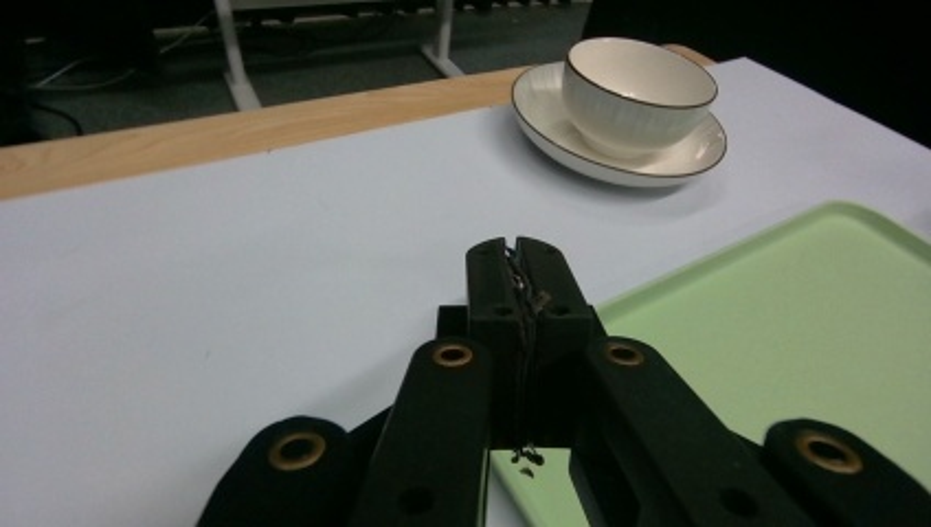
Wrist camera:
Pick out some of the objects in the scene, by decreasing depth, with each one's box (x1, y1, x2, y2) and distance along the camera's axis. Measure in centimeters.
white saucer: [512, 61, 727, 187], 42.9 cm
white cup: [562, 37, 718, 158], 32.4 cm
green tray: [492, 202, 931, 527], 30.5 cm

